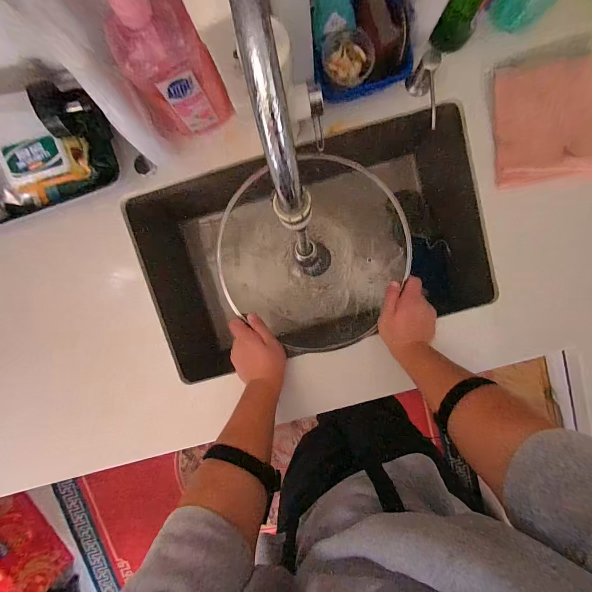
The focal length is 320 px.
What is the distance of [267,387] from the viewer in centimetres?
50.9

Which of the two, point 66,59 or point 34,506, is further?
point 34,506

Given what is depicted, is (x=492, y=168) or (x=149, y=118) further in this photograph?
(x=492, y=168)

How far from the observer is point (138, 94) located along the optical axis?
0.438m

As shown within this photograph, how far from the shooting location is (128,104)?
17.24 inches

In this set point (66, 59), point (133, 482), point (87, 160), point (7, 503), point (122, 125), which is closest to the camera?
point (66, 59)

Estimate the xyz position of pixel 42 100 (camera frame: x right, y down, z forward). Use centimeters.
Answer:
(-33.7, -25.7, 45.6)

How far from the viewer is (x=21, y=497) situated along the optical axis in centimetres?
133.6

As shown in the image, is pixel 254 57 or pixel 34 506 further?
pixel 34 506

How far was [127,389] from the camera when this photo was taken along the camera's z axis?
138.0 cm

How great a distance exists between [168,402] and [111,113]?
1352mm

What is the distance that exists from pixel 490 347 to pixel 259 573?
2.430 ft

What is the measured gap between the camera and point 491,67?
514 mm

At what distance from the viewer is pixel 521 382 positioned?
0.688 meters

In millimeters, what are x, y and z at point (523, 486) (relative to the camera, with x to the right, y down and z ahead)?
(216, 180, 276)

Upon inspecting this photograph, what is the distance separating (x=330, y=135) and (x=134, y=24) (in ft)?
0.936

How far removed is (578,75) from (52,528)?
7.354 ft

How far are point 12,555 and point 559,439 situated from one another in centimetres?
196.9

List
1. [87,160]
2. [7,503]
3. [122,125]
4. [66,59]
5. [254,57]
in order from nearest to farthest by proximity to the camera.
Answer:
[254,57] < [66,59] < [122,125] < [87,160] < [7,503]

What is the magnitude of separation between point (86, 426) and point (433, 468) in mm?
1306

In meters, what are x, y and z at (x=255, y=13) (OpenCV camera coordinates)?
(-0.022, -0.158, 0.191)

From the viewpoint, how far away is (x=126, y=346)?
1.377 m

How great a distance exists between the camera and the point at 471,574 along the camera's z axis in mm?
205
